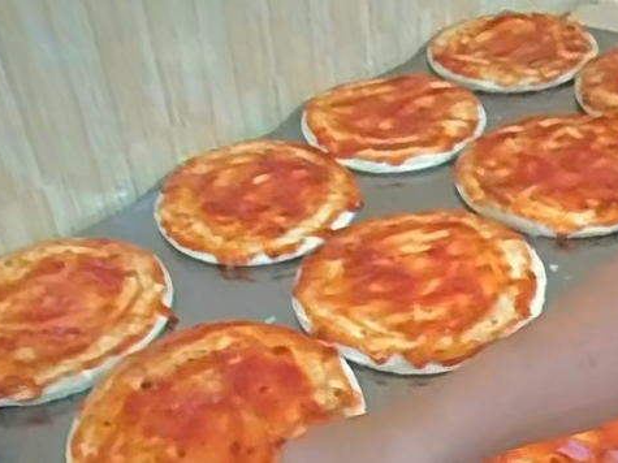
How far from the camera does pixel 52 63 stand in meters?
0.78

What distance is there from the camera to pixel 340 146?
0.87 metres

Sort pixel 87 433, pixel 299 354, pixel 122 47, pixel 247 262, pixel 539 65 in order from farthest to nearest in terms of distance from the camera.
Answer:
1. pixel 539 65
2. pixel 122 47
3. pixel 247 262
4. pixel 299 354
5. pixel 87 433

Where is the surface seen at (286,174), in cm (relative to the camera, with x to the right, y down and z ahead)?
(-2.3, -6.0, 84.1)

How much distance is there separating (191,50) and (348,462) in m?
0.61

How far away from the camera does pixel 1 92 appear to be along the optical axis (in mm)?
728

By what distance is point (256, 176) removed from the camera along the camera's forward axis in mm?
839

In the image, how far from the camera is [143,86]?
33.65 inches

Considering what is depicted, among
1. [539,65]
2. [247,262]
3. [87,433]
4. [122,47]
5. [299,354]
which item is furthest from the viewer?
[539,65]

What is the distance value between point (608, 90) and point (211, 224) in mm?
468

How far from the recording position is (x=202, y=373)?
0.60m

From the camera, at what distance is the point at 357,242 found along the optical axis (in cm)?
72.2

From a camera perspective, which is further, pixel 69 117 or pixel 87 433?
pixel 69 117

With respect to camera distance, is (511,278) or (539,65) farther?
(539,65)

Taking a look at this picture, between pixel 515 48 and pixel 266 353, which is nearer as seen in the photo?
pixel 266 353

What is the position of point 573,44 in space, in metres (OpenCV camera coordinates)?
(0.330, -0.233, 1.000)

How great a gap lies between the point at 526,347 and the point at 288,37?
70.0cm

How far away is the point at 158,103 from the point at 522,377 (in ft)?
2.02

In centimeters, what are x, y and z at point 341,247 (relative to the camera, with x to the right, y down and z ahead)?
(2.9, 1.5, 71.7)

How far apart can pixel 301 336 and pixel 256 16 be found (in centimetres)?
43.5

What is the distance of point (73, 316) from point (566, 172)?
0.48 metres

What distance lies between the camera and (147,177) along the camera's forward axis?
0.89 m

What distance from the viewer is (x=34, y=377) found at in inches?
24.09
